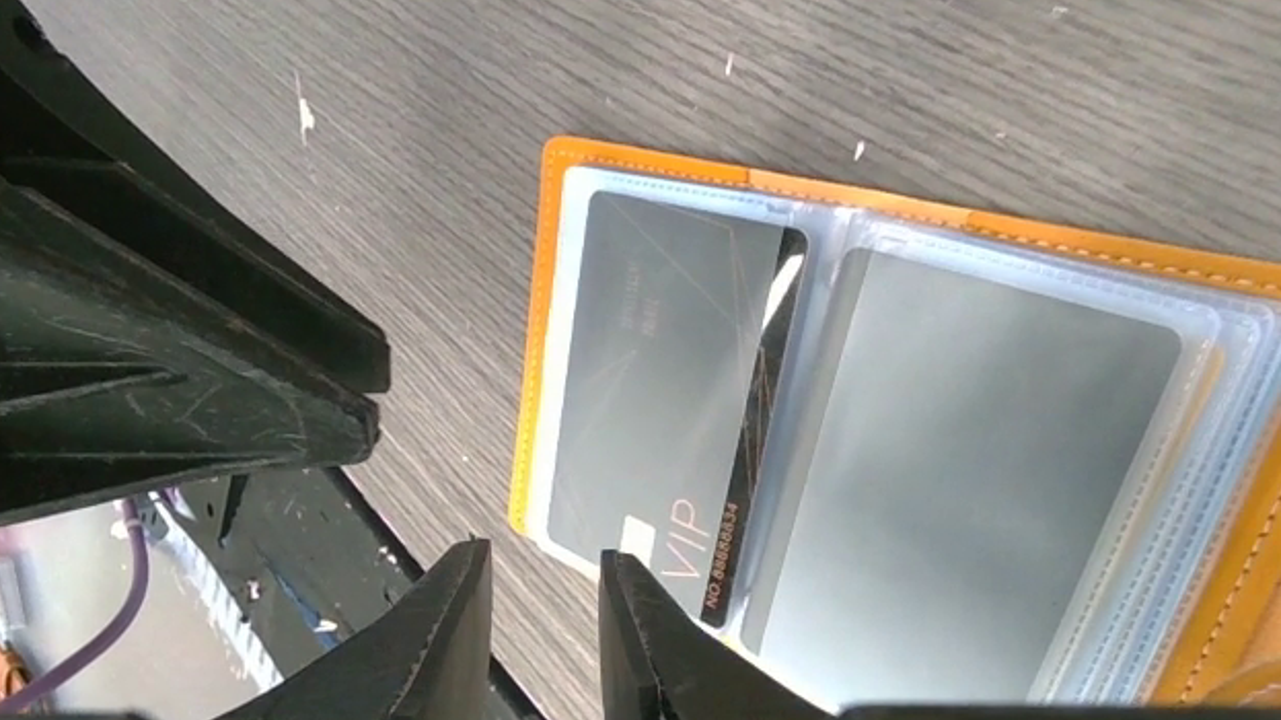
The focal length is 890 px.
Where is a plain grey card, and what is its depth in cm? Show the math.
Pixel: (1000, 381)
Opposite edges: (810, 465), (1096, 542)
Size in pixels = √((1096 - 810)² + (542 - 465)²) = 296 px
Physical size ≈ 4.9 cm
Depth = focal length × physical size / size in pixels = 890 × 4.9 / 296 = 14.7 cm
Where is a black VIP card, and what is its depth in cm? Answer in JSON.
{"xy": [685, 268], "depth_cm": 18.5}
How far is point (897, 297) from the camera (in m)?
0.15
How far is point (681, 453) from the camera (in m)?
0.19
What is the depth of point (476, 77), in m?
0.23
